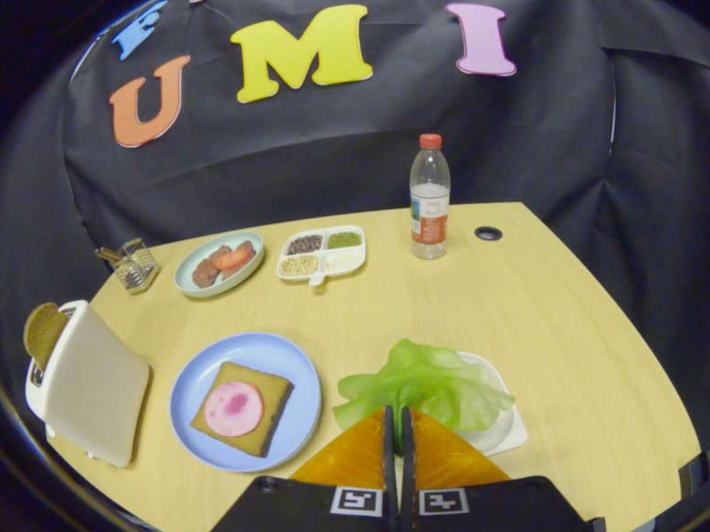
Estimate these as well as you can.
3D distance between the bread located at (242,408) and the white tray located at (505,429): 0.272 m
3D distance between pixel (326,424) and pixel (301,338): 0.145 m
3D distance between pixel (396,217) and pixel (638,306): 0.751 m
